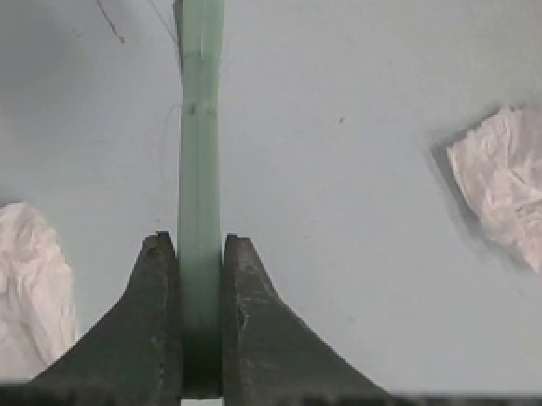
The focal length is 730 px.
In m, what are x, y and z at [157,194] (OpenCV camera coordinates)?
(-0.057, -0.004, 0.360)

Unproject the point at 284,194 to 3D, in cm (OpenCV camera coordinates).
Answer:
(0.6, -0.5, 36.4)

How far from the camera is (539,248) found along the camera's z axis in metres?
0.372

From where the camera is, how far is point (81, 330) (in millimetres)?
365

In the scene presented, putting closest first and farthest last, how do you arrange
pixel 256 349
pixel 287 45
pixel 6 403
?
1. pixel 6 403
2. pixel 256 349
3. pixel 287 45

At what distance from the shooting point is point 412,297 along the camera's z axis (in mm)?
373

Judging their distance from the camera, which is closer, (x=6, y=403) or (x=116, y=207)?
(x=6, y=403)

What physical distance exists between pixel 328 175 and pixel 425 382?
0.116m

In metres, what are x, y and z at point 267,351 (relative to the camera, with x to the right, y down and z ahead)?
(-0.001, 0.018, 0.092)

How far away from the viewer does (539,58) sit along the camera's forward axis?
36.4 cm

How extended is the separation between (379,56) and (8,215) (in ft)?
0.655

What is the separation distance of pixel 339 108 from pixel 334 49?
29mm

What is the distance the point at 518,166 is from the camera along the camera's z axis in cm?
36.7

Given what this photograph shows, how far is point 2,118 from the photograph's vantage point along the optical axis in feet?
1.151

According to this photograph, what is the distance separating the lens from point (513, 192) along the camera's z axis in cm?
36.8

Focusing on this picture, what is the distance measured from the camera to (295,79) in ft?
1.174

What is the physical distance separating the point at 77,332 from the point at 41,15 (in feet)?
0.522

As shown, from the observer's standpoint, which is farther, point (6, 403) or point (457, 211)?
point (457, 211)

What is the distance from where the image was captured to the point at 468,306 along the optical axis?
0.375 m

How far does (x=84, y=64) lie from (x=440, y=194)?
18.8 centimetres

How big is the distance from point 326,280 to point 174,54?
0.443 ft

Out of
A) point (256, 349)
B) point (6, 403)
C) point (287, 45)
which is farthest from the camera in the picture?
point (287, 45)

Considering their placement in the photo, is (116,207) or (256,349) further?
(116,207)
